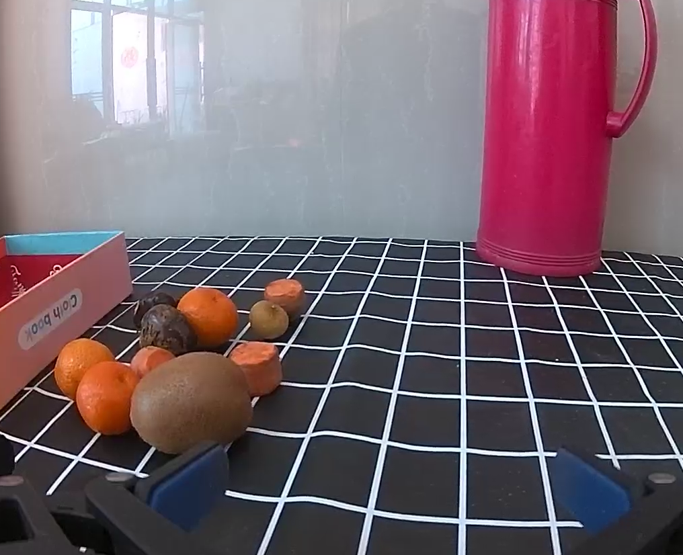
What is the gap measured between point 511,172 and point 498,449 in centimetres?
29.9

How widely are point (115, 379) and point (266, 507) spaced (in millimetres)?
107

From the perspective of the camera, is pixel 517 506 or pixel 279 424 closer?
pixel 517 506

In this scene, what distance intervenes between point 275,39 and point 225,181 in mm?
186

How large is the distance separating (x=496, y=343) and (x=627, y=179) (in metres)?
0.33

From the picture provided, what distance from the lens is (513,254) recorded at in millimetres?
458

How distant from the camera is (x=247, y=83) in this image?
0.57 metres

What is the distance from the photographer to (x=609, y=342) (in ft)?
1.05

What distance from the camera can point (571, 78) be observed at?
39.1cm

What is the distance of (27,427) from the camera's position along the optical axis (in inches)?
9.70

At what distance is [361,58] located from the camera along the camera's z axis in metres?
0.54

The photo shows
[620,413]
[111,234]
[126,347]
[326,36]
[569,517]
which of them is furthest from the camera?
[326,36]

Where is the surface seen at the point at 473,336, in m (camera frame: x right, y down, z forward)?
(0.092, 0.041, 0.339)

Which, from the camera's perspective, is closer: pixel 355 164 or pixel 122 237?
pixel 122 237

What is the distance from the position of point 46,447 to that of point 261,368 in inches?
5.29

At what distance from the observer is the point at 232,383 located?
22.7 centimetres

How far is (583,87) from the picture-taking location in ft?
1.29

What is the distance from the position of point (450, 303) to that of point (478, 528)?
9.17 inches

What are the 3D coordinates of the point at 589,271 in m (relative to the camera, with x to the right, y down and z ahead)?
(0.242, -0.010, 0.452)

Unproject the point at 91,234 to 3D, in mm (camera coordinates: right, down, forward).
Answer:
(-241, -46, 439)

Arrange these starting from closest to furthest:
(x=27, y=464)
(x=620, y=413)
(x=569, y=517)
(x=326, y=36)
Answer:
(x=569, y=517) → (x=27, y=464) → (x=620, y=413) → (x=326, y=36)

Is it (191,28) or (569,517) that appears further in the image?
(191,28)

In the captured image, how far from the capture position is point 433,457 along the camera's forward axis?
0.22m
